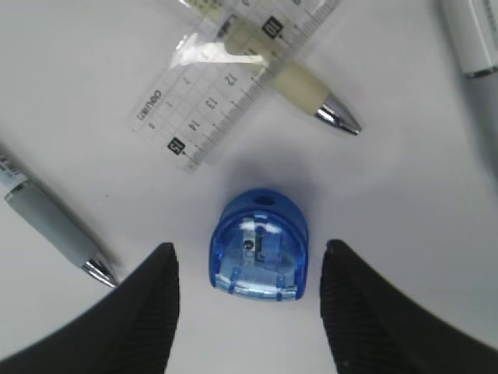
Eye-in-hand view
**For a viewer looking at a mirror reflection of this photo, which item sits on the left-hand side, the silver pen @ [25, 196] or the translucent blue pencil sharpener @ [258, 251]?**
the translucent blue pencil sharpener

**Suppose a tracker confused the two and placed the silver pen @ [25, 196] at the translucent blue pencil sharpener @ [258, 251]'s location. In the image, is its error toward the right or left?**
right

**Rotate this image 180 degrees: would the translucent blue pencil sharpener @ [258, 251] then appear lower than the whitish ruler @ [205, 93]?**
no

